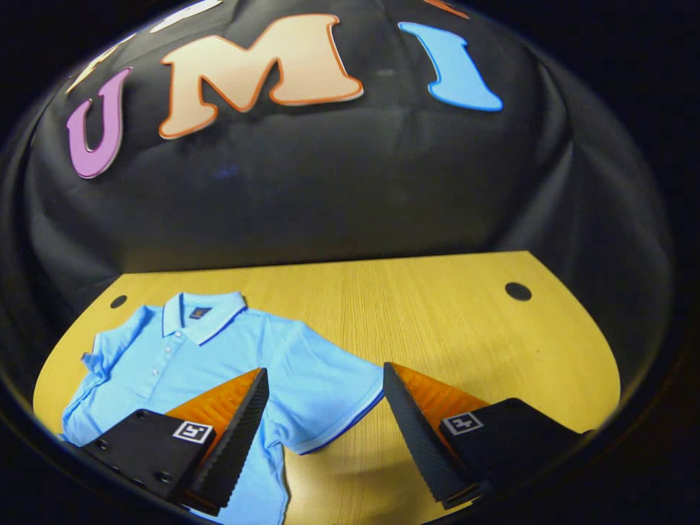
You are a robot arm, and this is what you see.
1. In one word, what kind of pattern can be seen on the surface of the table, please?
Woodgrain
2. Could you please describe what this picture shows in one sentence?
A light blue polo shirt lies on a wooden table in front of a black cloth backdrop with large colourful letters, with two gripper fingers in the foreground.
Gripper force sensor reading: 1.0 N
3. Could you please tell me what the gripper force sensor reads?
1.0 N
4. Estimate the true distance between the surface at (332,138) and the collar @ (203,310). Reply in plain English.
The estimated distance from the collar @ (203,310) to the surface at (332,138) is 39.4 centimetres.
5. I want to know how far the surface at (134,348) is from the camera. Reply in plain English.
The photo places the surface at (134,348) at a depth of 23.6 centimetres.
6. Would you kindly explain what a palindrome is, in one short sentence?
A palindrome is a word or phrase that reads the same forwards and backwards.
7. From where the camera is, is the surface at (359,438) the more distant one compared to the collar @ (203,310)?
nope
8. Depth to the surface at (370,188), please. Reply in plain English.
The surface at (370,188) has a depth from the camera of 38.7 centimetres.
